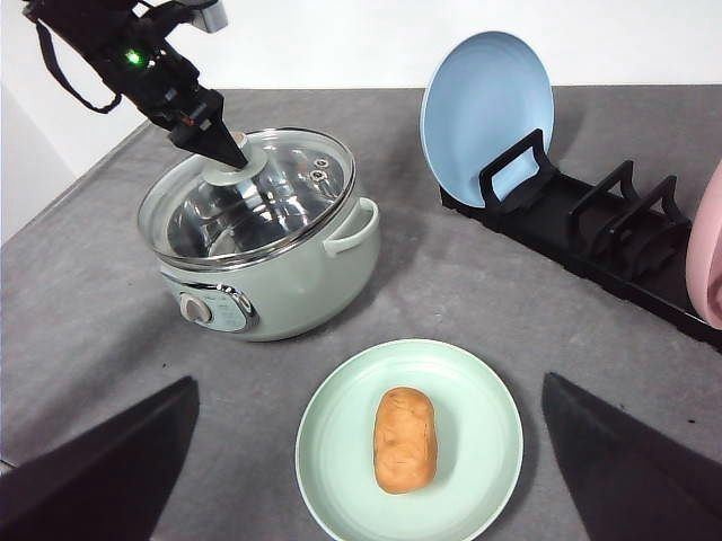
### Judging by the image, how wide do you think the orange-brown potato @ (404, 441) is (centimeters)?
Something like 5.1 centimeters.

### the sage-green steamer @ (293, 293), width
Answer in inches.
Maybe 8.5 inches.

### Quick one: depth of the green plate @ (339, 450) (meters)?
0.471 meters, roughly.

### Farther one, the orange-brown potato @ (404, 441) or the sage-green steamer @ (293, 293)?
The sage-green steamer is further away.

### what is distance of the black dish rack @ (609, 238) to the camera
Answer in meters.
Around 0.514 meters.

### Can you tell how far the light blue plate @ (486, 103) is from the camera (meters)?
Estimated at 0.626 meters.

